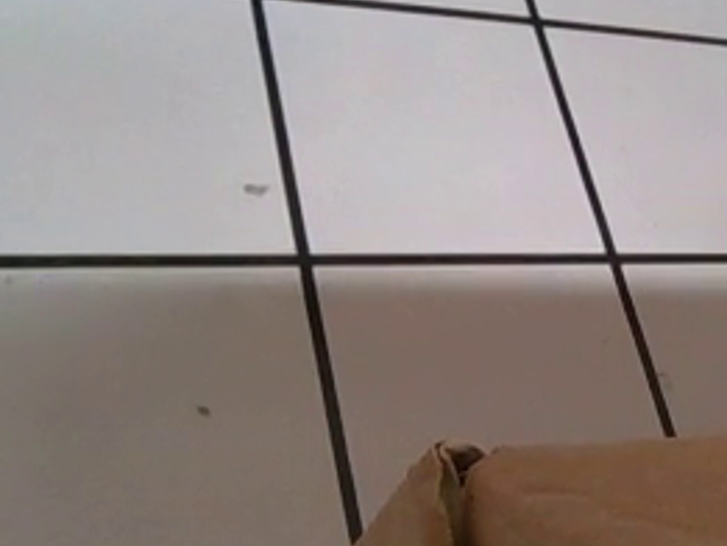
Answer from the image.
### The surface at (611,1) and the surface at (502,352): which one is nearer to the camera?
The surface at (502,352).

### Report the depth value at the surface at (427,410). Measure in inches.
11.8 inches.

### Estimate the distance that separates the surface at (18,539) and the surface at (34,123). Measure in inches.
4.6 inches.

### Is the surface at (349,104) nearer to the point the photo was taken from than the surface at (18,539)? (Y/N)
N.

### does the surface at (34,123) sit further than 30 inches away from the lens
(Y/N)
N.

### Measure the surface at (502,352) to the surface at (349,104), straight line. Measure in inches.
3.6 inches.

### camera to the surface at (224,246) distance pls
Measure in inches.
12.2 inches.

